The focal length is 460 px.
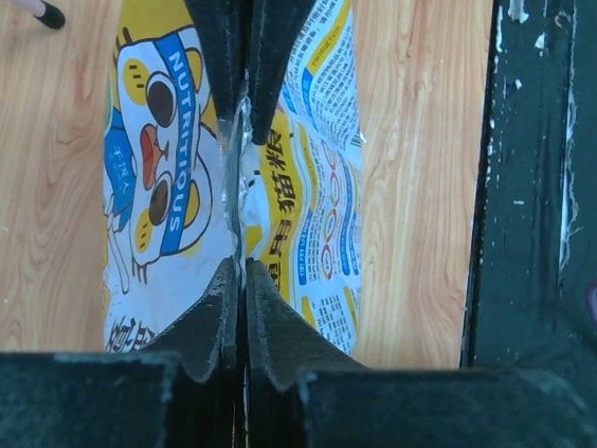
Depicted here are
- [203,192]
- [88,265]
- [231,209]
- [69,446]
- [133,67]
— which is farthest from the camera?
[88,265]

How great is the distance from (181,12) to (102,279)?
27.3 centimetres

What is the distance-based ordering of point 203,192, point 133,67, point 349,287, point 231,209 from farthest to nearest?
point 349,287, point 133,67, point 203,192, point 231,209

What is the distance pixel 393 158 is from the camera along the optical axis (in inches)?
16.06

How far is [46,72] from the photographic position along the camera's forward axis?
404mm

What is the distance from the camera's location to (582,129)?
0.414 metres

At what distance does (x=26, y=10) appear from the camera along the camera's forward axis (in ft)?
1.216

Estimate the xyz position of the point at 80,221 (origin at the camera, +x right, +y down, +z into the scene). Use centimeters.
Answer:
(-19.5, -0.2, 39.1)

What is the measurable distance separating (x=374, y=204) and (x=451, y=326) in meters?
0.119

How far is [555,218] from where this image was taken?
40.5 centimetres

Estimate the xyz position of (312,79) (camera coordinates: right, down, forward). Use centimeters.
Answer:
(0.6, -6.9, 22.1)

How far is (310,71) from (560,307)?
0.307 metres

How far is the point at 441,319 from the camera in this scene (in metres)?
0.395

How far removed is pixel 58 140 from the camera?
15.67 inches

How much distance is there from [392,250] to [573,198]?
0.154 meters

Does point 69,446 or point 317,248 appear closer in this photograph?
point 69,446

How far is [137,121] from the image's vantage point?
0.221 m

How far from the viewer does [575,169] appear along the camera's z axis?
16.14 inches

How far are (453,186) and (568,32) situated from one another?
0.172 metres

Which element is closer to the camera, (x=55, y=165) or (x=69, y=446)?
(x=69, y=446)

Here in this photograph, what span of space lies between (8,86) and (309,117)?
0.343 m

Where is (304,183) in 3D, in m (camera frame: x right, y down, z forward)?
(0.002, -0.017, 0.198)

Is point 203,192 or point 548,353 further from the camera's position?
point 548,353
